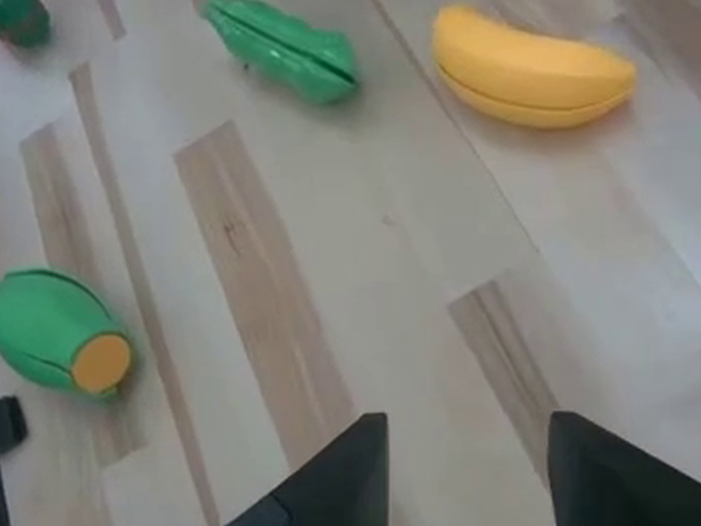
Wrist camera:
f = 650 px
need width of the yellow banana roughly 0.03 metres
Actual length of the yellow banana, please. That's around 0.08 metres.
